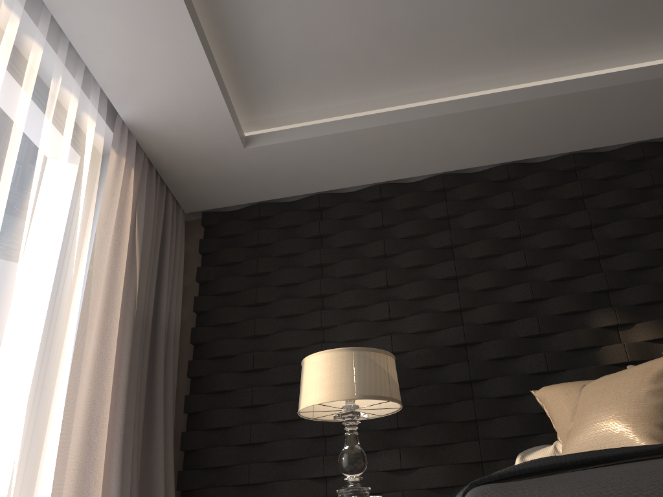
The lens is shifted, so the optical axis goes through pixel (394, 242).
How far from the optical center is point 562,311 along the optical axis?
10.0 ft

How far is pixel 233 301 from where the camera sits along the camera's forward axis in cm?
345

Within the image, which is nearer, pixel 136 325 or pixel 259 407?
pixel 136 325

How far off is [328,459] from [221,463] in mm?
585

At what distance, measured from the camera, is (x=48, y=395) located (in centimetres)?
218

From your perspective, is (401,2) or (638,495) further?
(401,2)

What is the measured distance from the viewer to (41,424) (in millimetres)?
2137

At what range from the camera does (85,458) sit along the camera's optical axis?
2.32m

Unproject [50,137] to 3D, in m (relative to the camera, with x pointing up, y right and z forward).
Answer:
(0.44, -1.42, 2.35)

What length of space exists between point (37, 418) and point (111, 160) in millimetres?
1269

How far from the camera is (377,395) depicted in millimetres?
2378

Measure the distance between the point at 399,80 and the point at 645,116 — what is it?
141cm

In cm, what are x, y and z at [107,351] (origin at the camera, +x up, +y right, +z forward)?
(-48, -128, 254)

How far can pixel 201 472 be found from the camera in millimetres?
3020

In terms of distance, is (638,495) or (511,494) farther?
(511,494)

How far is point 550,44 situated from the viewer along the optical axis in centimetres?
293

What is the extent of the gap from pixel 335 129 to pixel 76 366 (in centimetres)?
171

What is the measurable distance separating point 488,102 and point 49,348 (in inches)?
92.3

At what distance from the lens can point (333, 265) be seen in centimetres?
344

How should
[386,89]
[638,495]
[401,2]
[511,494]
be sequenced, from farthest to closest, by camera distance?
[386,89] → [401,2] → [511,494] → [638,495]

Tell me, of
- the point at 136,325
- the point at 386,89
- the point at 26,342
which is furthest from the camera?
the point at 386,89

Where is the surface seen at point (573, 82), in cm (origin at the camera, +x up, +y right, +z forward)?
(85, 95, 302)

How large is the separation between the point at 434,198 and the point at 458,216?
191 millimetres
